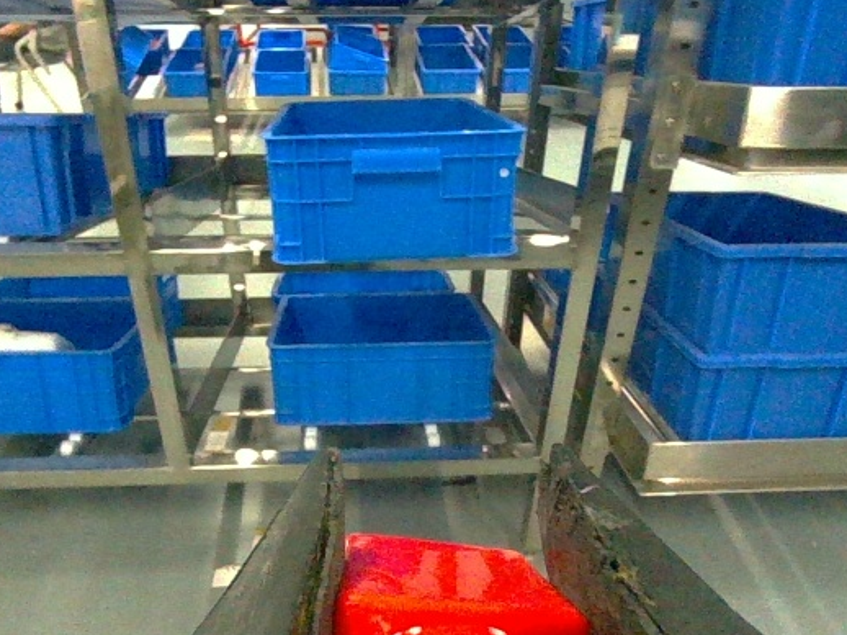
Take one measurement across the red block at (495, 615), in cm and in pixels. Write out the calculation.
Real size ≈ 2.6 cm
Opposite edges: (336, 615), (581, 615)
Apparent size = 581 - 336 = 245 px
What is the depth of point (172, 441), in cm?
110.8
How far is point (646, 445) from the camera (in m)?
1.069
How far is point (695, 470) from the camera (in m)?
1.081
